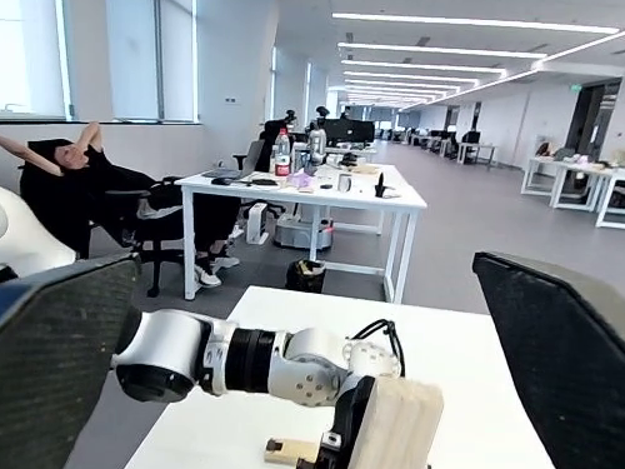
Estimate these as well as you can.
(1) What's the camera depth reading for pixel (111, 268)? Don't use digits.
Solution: Eight centimetres
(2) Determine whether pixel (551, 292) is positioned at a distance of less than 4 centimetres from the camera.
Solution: Nope
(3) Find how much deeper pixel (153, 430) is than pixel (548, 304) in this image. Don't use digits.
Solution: Thirty-seven centimetres
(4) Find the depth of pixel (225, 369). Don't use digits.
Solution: Thirty-four centimetres
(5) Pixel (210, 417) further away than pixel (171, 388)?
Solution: Yep
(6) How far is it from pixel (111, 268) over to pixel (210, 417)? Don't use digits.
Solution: Forty-six centimetres
